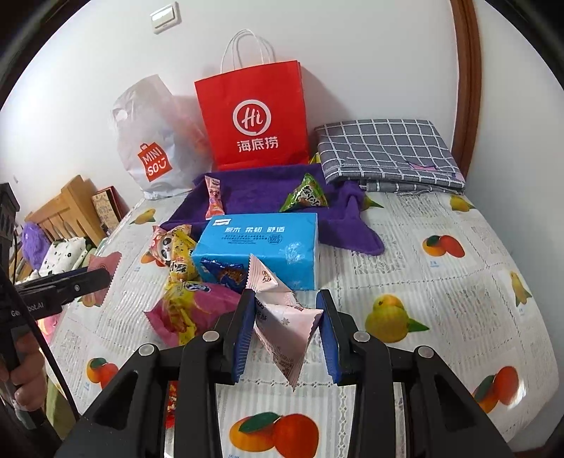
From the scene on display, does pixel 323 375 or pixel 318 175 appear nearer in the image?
pixel 323 375

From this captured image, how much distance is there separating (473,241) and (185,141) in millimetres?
633

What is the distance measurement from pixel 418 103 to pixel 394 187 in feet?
1.009

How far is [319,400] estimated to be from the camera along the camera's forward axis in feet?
0.535

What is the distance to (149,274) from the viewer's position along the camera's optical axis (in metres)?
0.314

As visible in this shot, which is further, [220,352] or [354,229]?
[354,229]

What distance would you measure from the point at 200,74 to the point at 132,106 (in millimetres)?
203

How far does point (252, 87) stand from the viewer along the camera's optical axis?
0.361 m

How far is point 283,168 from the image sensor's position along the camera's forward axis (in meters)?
0.468

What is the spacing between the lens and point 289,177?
1.549 ft

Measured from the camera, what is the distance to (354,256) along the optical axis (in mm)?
296

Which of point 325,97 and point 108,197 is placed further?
point 108,197

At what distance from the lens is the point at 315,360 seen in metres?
0.194

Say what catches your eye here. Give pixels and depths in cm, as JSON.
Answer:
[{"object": "pale pink triangular packet", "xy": [282, 317], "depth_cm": 10.1}]

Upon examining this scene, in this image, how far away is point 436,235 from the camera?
30.1 centimetres

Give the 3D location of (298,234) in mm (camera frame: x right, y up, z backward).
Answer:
(13, 7, -255)

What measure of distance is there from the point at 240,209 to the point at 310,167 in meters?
0.178

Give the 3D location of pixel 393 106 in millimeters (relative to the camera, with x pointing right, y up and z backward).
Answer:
(285, 358, -448)
